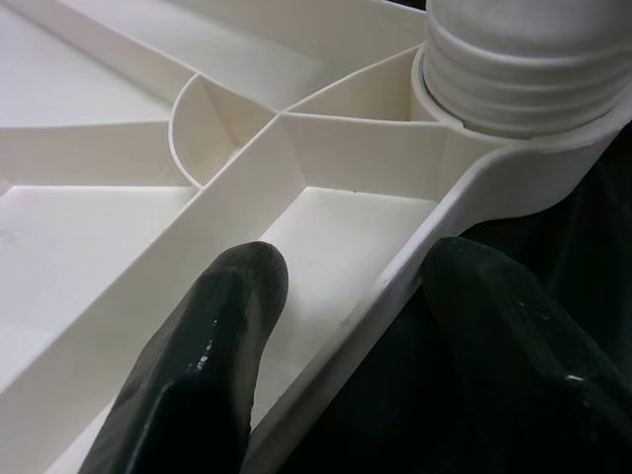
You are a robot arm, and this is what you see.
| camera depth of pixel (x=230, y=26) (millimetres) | 208 |
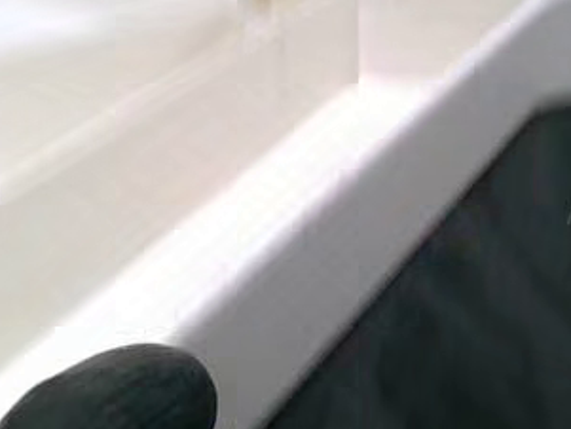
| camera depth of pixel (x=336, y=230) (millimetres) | 136 |
